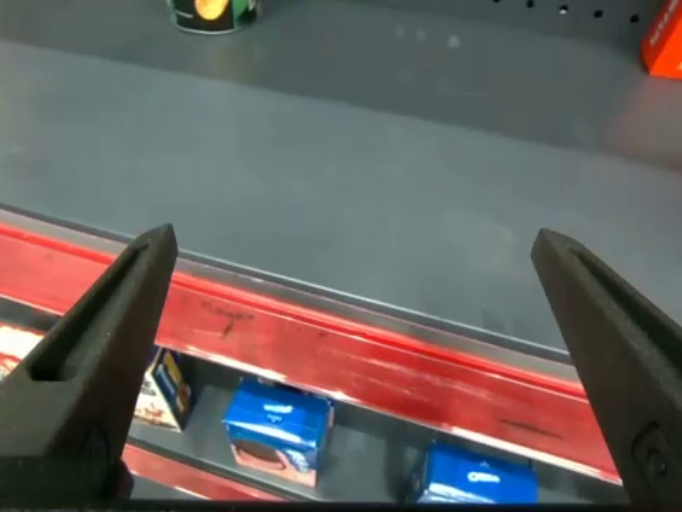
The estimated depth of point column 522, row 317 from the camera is nineteen centimetres.
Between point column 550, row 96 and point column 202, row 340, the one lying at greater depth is point column 550, row 96.
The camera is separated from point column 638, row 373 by eight centimetres.
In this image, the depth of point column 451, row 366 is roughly eighteen centimetres.
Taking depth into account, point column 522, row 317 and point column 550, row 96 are eighteen centimetres apart.
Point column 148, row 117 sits twenty-six centimetres from the camera.
